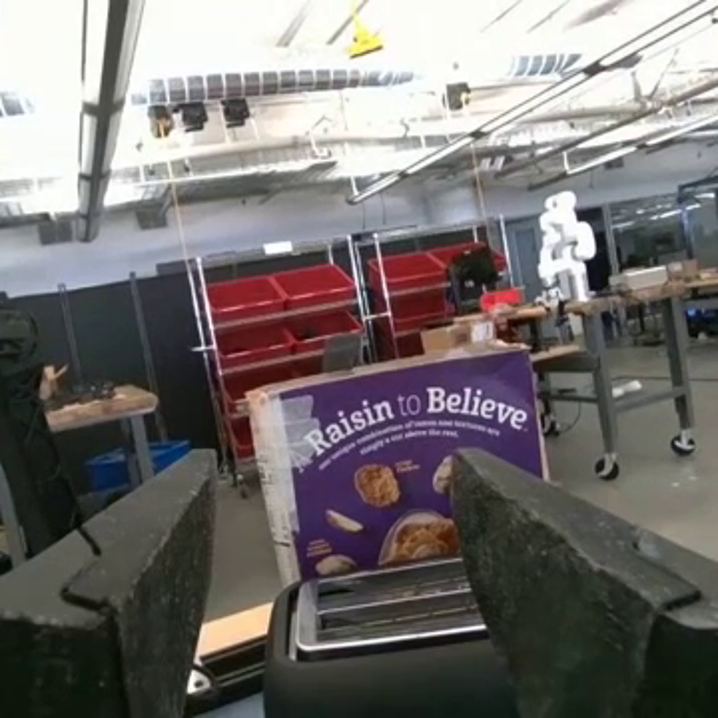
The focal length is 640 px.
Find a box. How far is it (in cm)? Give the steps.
Pixel: (361, 429)
Opposite edges: (264, 486), (541, 435)
Size in the image = √((541 − 264)² + (486 − 435)²) = 282 px
Real size ≈ 20.6 cm
Distance from the camera = focal length × real size ÷ size in the image = 640 × 20.6 ÷ 282 = 46.8 cm
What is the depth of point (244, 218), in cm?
495.4
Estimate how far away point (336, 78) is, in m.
3.928
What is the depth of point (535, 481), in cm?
8.8
